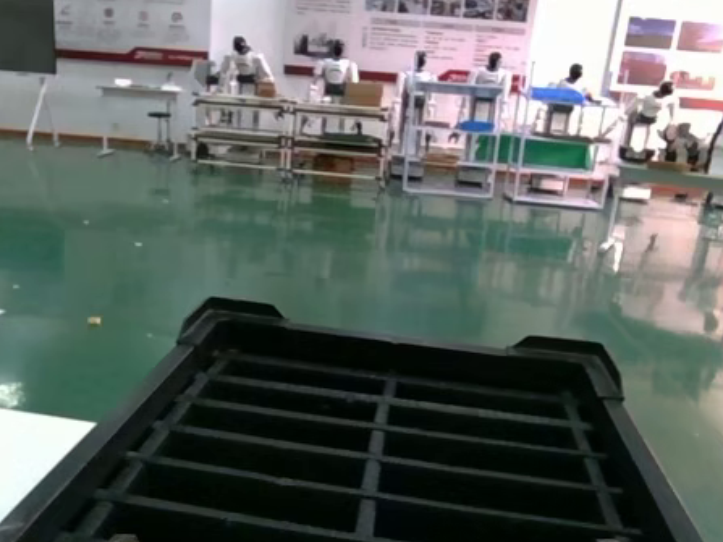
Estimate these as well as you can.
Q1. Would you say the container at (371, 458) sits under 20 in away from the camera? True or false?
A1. true

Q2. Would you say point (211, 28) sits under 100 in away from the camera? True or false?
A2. false

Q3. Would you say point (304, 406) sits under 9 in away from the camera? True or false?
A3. false

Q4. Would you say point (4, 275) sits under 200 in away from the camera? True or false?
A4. true

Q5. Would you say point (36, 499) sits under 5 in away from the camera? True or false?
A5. false

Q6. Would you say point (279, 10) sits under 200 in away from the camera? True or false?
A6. false

